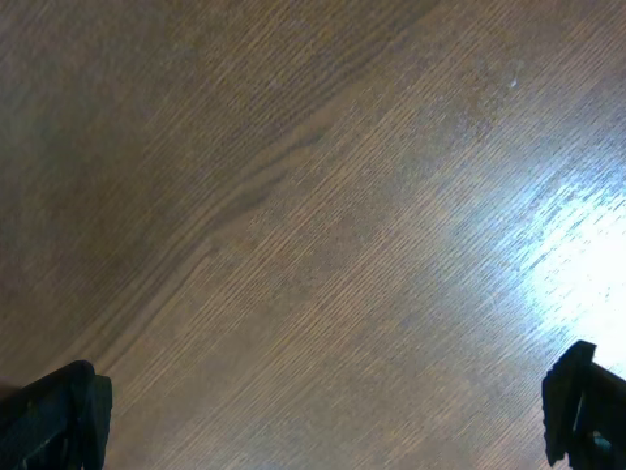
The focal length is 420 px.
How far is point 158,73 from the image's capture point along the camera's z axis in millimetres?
252

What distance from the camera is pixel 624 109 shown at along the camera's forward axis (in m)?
0.26

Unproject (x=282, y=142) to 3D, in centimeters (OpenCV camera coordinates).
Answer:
(-1.9, -5.6, 25.7)

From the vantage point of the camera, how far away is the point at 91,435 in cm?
8.7

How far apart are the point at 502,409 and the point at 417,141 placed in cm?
18.3

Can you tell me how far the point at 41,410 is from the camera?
71 mm

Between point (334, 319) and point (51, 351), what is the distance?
18.5cm

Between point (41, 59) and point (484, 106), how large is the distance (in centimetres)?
26.9

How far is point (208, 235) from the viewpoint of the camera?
0.26 m

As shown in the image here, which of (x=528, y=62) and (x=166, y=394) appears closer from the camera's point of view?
(x=528, y=62)

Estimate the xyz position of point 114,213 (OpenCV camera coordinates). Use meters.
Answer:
(-0.124, -0.013, 0.261)

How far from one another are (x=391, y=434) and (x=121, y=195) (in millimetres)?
232

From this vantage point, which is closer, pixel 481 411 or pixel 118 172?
pixel 118 172

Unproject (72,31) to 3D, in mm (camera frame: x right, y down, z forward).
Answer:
(-144, -121, 249)

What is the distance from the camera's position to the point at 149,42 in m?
0.25

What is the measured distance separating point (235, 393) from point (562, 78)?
0.28 metres

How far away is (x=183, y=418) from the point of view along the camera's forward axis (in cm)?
27.7

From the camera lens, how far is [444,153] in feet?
0.85

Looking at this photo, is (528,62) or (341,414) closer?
(528,62)

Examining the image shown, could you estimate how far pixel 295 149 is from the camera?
0.26 metres
